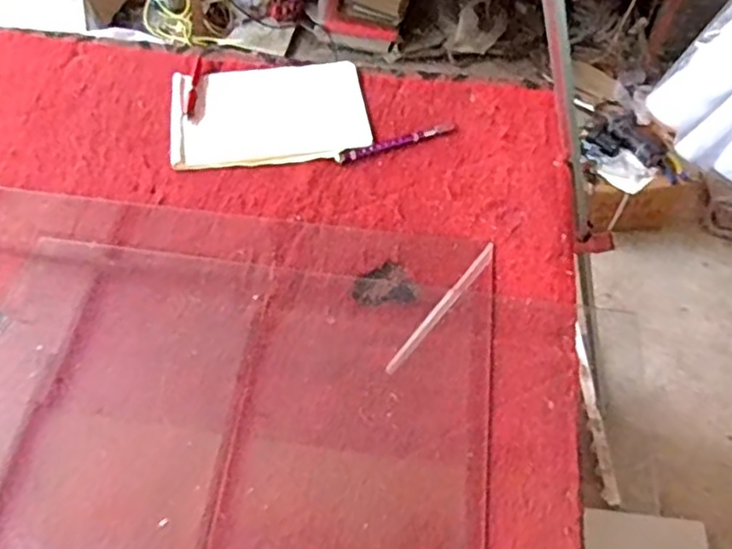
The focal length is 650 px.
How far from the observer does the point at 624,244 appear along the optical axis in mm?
1870

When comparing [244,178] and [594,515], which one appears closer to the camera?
[244,178]

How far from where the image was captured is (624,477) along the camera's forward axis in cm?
146.3

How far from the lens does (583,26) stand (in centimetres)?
246.3

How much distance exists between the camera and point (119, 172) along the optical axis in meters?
0.847

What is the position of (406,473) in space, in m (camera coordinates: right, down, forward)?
(0.038, 0.186, 0.610)

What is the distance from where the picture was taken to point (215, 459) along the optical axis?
0.617m

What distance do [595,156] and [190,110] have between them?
51.73 inches

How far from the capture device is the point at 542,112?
2.993 ft

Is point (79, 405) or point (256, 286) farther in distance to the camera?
point (256, 286)

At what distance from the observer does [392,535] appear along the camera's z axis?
1.895 ft

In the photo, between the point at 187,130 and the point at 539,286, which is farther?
the point at 187,130

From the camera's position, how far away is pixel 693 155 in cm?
218.5

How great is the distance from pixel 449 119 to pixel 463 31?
5.605ft

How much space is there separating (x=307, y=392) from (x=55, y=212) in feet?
1.287

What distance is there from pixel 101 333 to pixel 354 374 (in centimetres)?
27.7

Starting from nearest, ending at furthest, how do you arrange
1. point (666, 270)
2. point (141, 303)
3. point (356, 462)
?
1. point (356, 462)
2. point (141, 303)
3. point (666, 270)

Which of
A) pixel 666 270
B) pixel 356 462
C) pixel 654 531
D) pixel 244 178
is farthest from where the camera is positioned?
pixel 666 270

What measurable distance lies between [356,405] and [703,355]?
136.9 centimetres

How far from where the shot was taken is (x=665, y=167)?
186.0cm

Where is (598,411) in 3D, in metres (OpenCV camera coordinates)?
(0.547, 0.322, 1.539)

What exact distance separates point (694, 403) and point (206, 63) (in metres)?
1.368

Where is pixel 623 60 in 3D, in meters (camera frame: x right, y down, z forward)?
(0.982, -0.816, 2.499)
